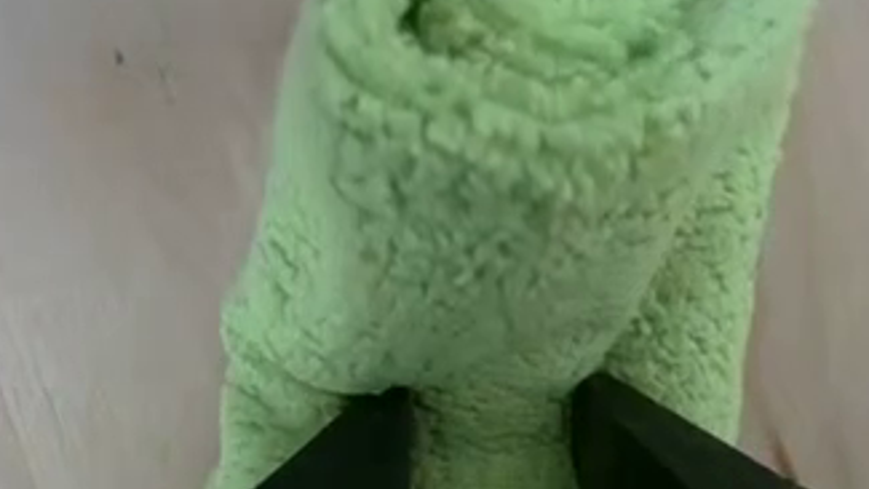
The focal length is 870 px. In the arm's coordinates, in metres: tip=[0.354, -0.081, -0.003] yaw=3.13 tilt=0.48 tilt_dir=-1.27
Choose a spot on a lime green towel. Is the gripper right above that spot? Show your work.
Lime green towel: pixel (525, 185)
Going straight down, the gripper lands at: (478, 425)
Offset right in the image ≈ 0.007 m
Offset up in the image ≈ 0.024 m
Image right, in the arm's axes = (cos(yaw), sin(yaw)) = (cos(3.13), sin(3.13)) = (-1.000, 0.012)
Image up, in the arm's axes = (-sin(yaw), cos(yaw)) = (-0.012, -1.000)
Move = offset right · image right + offset up · image up = 0.007 · (-1.000, 0.012) + 0.024 · (-0.012, -1.000) = (-0.007, -0.024) m
New position = tip + move = (0.354, -0.081) + (-0.007, -0.024) = (0.347, -0.105) m
Distance to move = √((-0.007)² + (-0.024)²) = 0.025 m
Lined up (within 0.02 m)? 0.025 ≥ 0.02, so no
